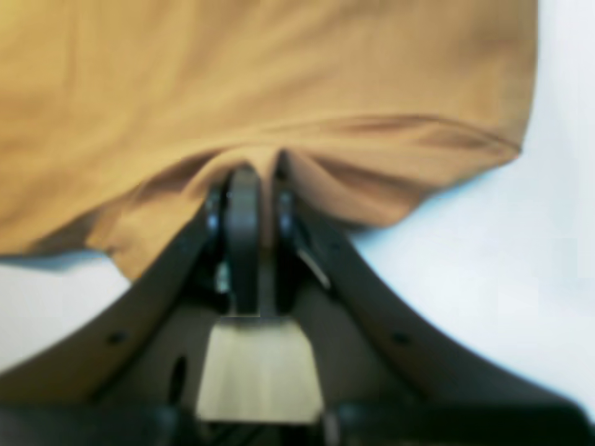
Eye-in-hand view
closer one (pixel (x=242, y=364), the cloth at (x=111, y=93)): pixel (x=242, y=364)
pixel (x=308, y=78) z-depth: 168 mm
pixel (x=232, y=411) depth from viewpoint: 157 mm
camera range gap pixel (x=54, y=209) over pixel (x=433, y=369): 152 mm
